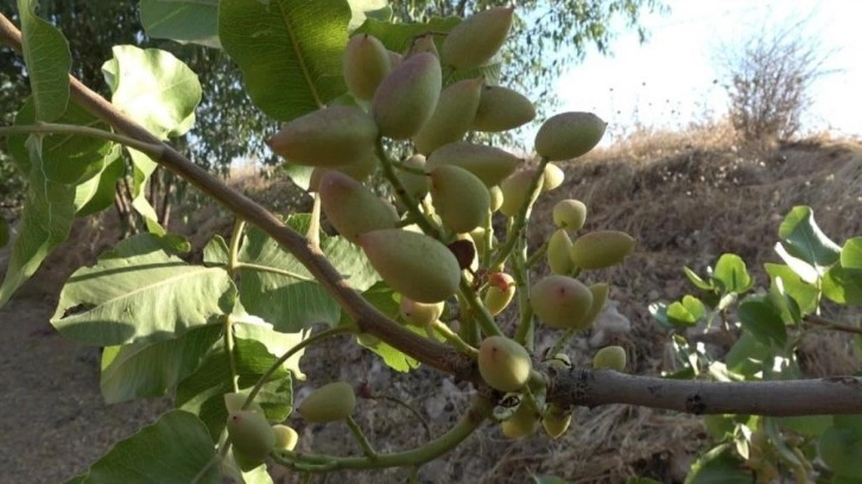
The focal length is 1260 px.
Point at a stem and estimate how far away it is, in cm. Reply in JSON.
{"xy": [394, 457], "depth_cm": 27.0}
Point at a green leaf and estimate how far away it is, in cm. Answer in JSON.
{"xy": [152, 107], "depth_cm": 36.6}
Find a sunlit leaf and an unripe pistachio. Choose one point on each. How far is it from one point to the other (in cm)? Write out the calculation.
Sunlit leaf: pixel (141, 295), depth: about 32.8 cm
Unripe pistachio: pixel (327, 137), depth: about 24.6 cm
Gap in the image plane: about 6.5 cm
Depth gap = 32.8 - 24.6 = 8.2 cm
Straight-line distance = sqrt(gap in the image plane^2 + depth gap^2) = sqrt(6.5^2 + 8.2^2) = 10.5 cm
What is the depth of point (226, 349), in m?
0.351
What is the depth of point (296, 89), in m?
0.312
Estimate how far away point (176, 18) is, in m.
0.351
